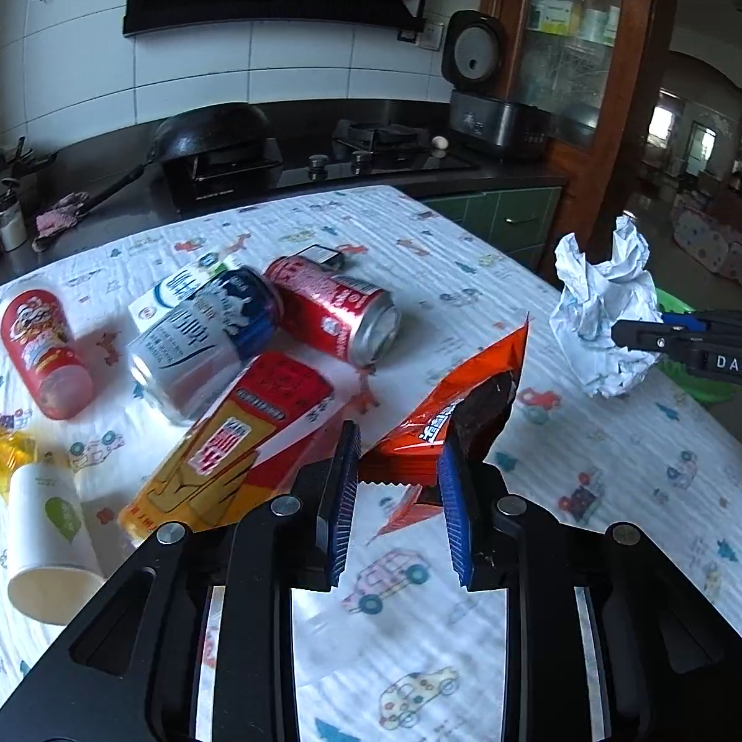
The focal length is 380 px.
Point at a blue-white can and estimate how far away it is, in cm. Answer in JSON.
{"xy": [204, 345], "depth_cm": 22.0}
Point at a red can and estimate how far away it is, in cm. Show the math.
Location: (334, 311)
Opposite edges: (312, 346), (343, 274)
Size in the image = √((343 - 312)² + (346 - 274)²) = 78 px
Physical size ≈ 6.0 cm
Distance from the camera = focal length × physical size / size in the image = 380 × 6.0 / 78 = 29.2 cm
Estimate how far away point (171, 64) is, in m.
0.675
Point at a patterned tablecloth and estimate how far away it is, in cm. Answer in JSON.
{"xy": [583, 463], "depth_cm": 25.8}
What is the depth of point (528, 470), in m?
0.250
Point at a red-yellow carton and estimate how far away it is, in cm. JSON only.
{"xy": [229, 451], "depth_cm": 16.8}
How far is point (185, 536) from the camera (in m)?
0.061
